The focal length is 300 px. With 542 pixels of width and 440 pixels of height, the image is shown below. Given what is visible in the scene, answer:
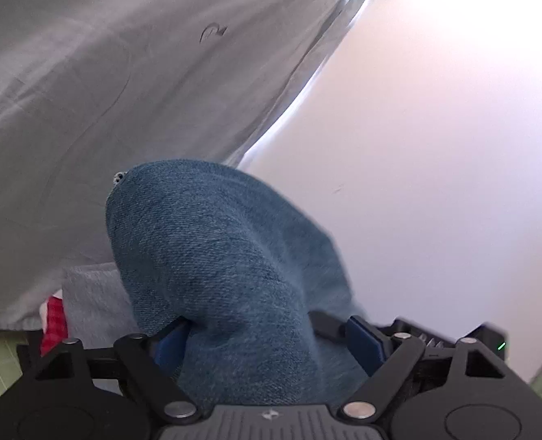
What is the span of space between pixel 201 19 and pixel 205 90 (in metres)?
0.10

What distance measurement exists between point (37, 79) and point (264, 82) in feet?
1.05

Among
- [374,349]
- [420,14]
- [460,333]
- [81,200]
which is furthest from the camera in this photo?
[420,14]

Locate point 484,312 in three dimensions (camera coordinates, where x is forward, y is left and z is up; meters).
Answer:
(0.380, -0.344, -0.142)

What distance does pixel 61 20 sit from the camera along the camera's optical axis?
0.508 feet

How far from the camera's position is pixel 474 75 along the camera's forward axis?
44.4cm

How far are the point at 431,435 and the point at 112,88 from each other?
0.32m

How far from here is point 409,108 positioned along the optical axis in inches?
18.19

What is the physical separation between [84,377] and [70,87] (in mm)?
239

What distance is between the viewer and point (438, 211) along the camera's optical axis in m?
0.43

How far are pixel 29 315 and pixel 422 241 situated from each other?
1.900 ft

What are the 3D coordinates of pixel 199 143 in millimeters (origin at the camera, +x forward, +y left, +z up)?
(394, 96, 104)

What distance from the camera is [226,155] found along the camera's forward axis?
0.45m

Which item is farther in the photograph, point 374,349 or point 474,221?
point 474,221

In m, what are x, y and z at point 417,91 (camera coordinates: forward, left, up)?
(0.464, -0.264, 0.235)

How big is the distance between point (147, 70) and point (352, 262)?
1.257 ft

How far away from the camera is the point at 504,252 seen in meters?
0.38

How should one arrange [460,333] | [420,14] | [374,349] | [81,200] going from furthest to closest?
[420,14] → [460,333] → [81,200] → [374,349]

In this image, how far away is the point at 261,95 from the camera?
1.417 ft

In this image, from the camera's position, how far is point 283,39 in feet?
1.28

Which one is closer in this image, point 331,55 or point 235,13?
point 235,13

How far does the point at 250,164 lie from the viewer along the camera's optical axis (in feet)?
1.67
